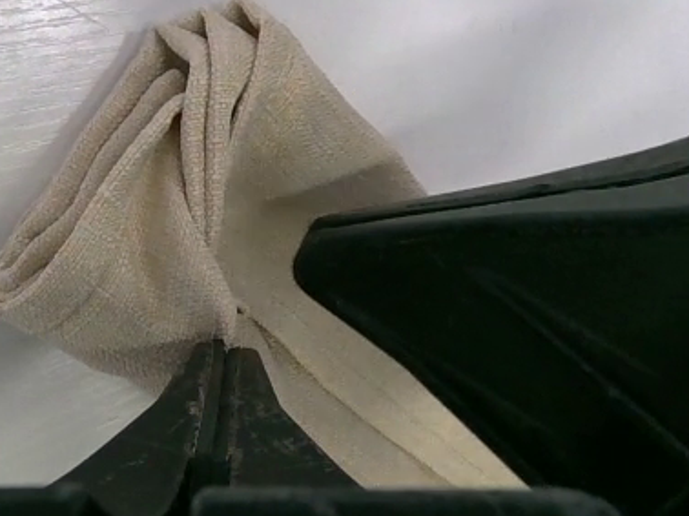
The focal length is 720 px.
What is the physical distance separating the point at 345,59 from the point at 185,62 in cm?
5.4

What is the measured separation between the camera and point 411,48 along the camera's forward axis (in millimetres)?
213

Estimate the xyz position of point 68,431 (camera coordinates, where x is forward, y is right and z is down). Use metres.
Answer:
(0.167, -0.068, 0.043)

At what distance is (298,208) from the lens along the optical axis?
0.579 ft

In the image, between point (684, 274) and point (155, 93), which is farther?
point (155, 93)

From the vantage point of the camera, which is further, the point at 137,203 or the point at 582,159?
the point at 582,159

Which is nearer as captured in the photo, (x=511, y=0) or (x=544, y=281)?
(x=544, y=281)

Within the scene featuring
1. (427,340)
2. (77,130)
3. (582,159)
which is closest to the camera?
(427,340)

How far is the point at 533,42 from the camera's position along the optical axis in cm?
24.7

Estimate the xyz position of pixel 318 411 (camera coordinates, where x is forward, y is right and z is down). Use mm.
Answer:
(193, -7, 42)

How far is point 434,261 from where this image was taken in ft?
0.424

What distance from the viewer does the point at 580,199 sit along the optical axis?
0.121 metres

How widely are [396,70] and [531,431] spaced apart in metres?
0.121

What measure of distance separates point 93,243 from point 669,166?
0.340ft

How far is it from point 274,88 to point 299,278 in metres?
0.046

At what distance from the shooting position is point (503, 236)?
0.119m

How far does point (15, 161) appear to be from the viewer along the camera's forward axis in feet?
0.481

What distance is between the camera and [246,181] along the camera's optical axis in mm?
168

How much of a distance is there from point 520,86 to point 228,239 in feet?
0.418

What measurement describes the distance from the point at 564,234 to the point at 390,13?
0.377 feet

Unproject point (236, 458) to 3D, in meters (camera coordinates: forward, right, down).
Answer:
(0.084, -0.013, 0.024)

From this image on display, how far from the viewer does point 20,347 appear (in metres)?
0.155

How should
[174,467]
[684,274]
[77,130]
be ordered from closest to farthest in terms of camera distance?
[174,467], [684,274], [77,130]
